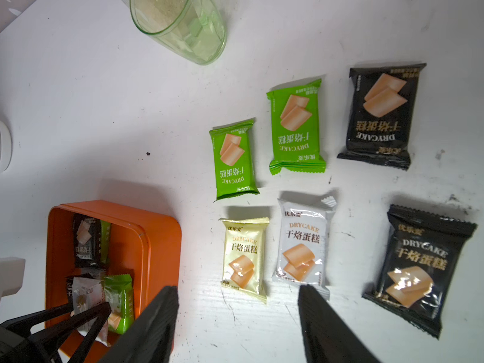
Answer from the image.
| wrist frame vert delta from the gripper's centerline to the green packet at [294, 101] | up: 6.3 cm |
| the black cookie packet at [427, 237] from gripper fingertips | 16.0 cm |
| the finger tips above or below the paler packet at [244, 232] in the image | below |
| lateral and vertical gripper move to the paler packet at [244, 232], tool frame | right: 0.9 cm, then down: 5.5 cm |
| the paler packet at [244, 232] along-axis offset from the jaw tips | 10.8 cm |
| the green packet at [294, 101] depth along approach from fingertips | 14.5 cm |
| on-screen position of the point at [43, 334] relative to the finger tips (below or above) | below |
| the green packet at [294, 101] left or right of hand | right |
